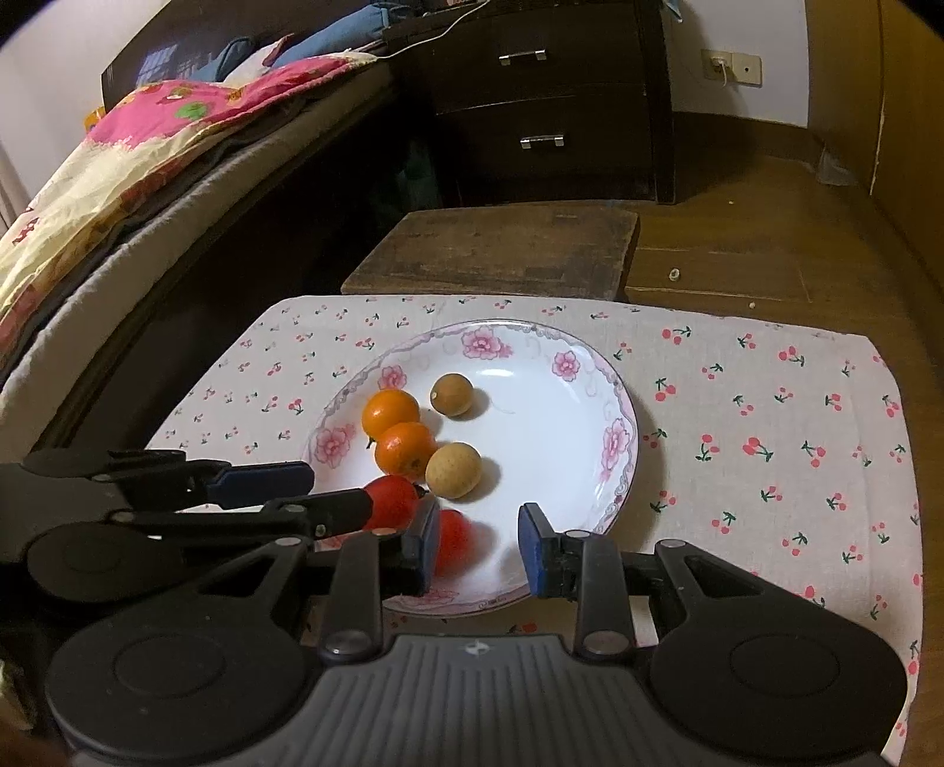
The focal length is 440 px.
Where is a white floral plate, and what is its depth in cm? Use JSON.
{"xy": [548, 422], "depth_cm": 24.8}
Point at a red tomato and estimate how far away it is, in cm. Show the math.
Position in the image: (454, 525)
Edges: (452, 571), (457, 511)
Size in the image = √((457 − 452)² + (571 − 511)²) = 60 px
Physical size ≈ 3.0 cm
Distance from the camera = focal length × physical size ÷ size in the image = 440 × 3.0 ÷ 60 = 22.0 cm
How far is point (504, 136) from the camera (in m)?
0.814
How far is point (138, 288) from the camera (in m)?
0.363
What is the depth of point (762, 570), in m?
0.166
